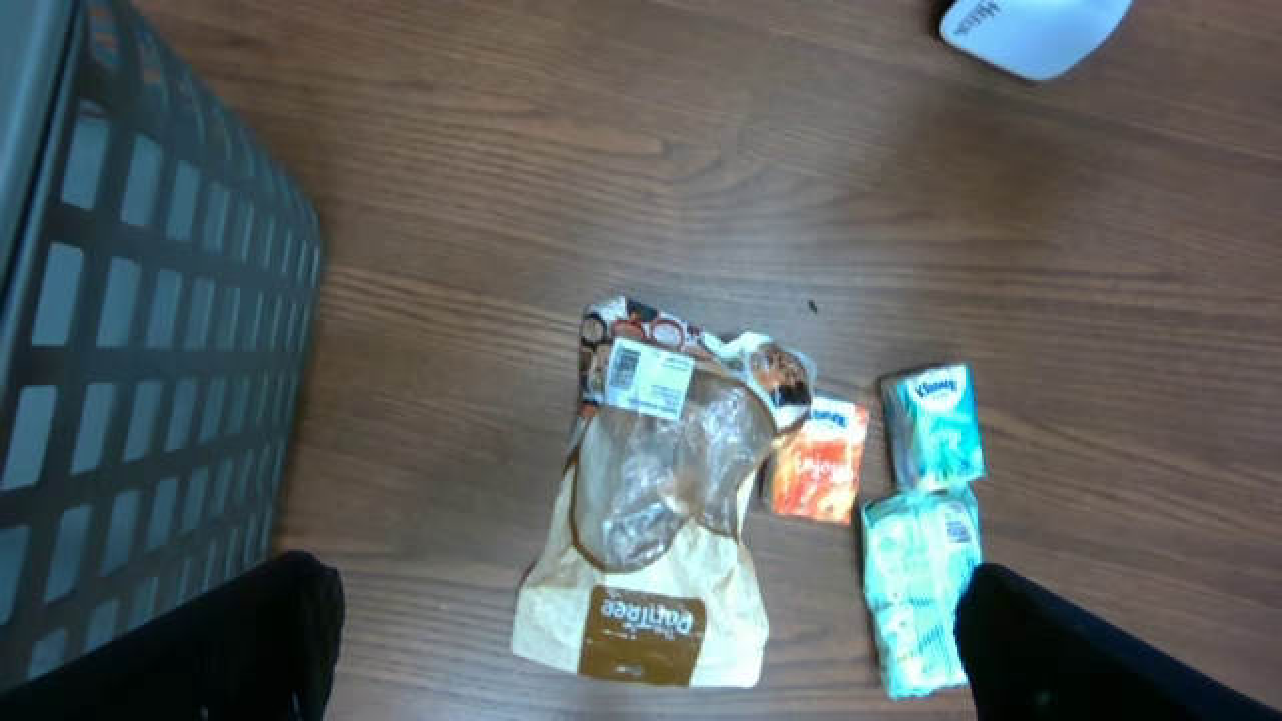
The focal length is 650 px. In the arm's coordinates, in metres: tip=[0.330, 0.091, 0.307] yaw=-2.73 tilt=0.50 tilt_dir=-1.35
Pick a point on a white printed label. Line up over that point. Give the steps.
White printed label: at (648, 377)
Spot straight below the gripper: (588, 435)
Offset right in the image ≈ 0.033 m
Offset up in the image ≈ 0.035 m
Image right, in the arm's axes = (cos(yaw), sin(yaw)) = (cos(-2.73), sin(-2.73)) = (-0.916, -0.400)
Image up, in the arm's axes = (-sin(yaw), cos(yaw)) = (0.400, -0.916)
Move = offset right × image right + offset up × image up = 0.033 × (-0.916, -0.400) + 0.035 × (0.400, -0.916) = (-0.016, -0.045) m
New position = tip + move = (0.330, 0.091) + (-0.016, -0.045) = (0.314, 0.046) m
Distance to move = √((-0.016)² + (-0.045)²) = 0.048 m
Lined up already (within 0.02 m)? 0.048 ≥ 0.02, so no
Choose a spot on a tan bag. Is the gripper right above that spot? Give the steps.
Tan bag: at (637, 601)
Spot straight below the gripper: (588, 435)
Offset right in the image ≈ 0.030 m
Offset up in the image ≈ -0.095 m
Image right, in the arm's axes = (cos(yaw), sin(yaw)) = (cos(-2.73), sin(-2.73)) = (-0.916, -0.400)
Image up, in the arm's axes = (-sin(yaw), cos(yaw)) = (0.400, -0.916)
Move = offset right × image right + offset up × image up = 0.030 × (-0.916, -0.400) + (-0.095) × (0.400, -0.916) = (-0.065, 0.075) m
New position = tip + move = (0.330, 0.091) + (-0.065, 0.075) = (0.265, 0.166) m
Distance to move = √((-0.065)² + 0.075²) = 0.099 m
Lined up (within 0.02 m)? 0.099 ≥ 0.02, so no
